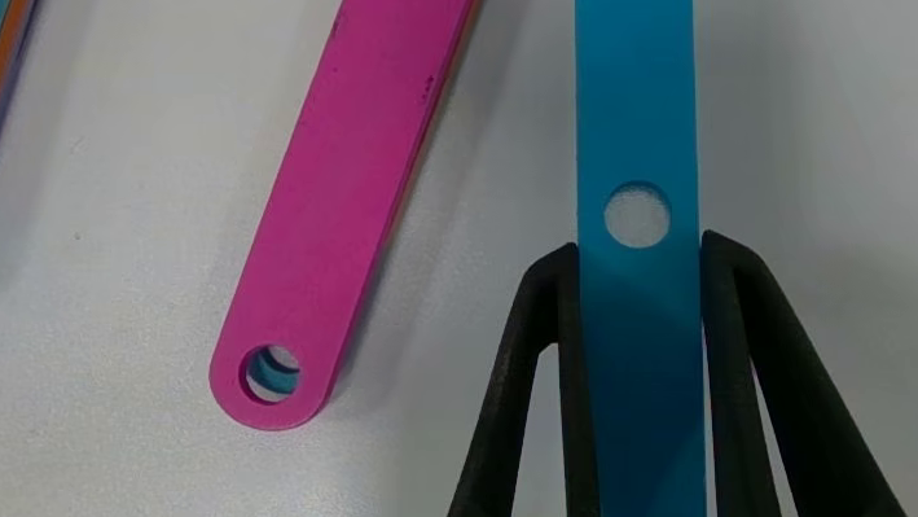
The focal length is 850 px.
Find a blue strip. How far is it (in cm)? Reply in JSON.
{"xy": [635, 1], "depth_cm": 12.9}
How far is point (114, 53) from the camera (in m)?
0.147
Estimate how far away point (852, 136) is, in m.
0.155
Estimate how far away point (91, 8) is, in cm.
14.7
